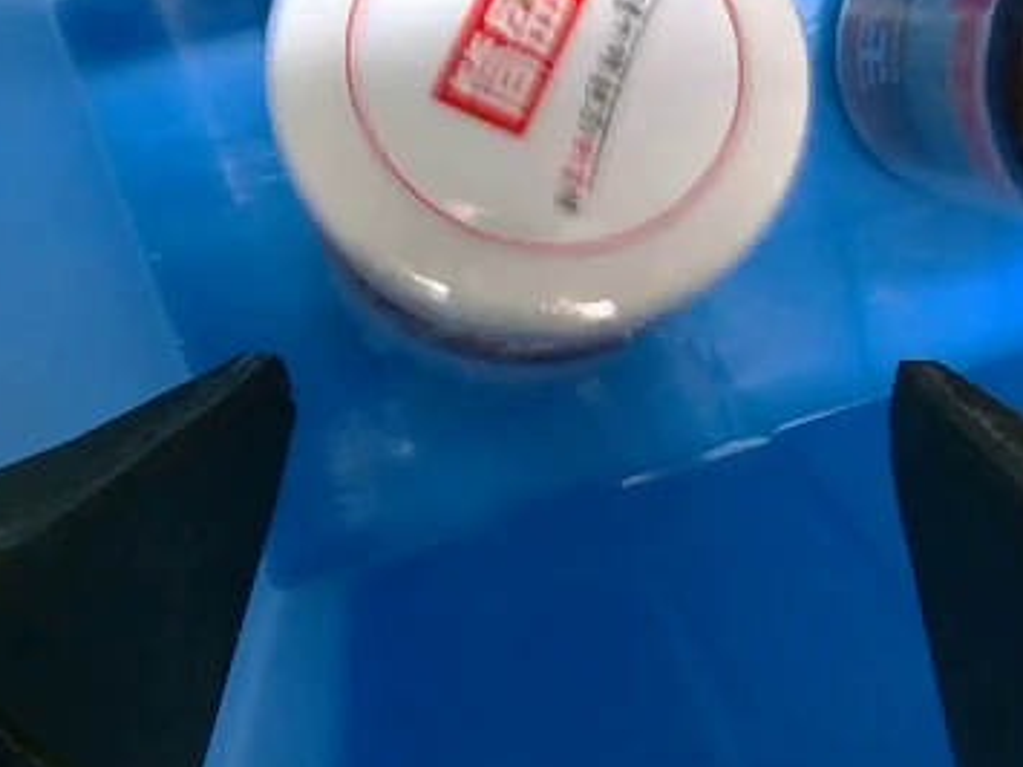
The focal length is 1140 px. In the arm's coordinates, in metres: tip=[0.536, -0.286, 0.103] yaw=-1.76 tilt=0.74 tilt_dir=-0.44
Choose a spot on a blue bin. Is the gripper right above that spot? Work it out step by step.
Blue bin: pixel (583, 670)
Going straight down, the gripper lands at: (511, 267)
Offset right in the image: about 0.006 m
Offset up in the image: about -0.063 m
Image right, in the arm's axes = (cos(yaw), sin(yaw)) = (cos(-1.76), sin(-1.76)) = (-0.188, -0.982)
Image up, in the arm's axes = (-sin(yaw), cos(yaw)) = (0.982, -0.188)
Move = offset right * image right + offset up * image up = 0.006 * (-0.188, -0.982) + (-0.063) * (0.982, -0.188) = (-0.063, 0.006) m
Target = tip + move = (0.536, -0.286) + (-0.063, 0.006) = (0.473, -0.280) m
Length of the move = sqrt((-0.063)^2 + 0.006^2) = 0.063 m
Lined up (within 0.02 m)? 0.063 >= 0.02, so no
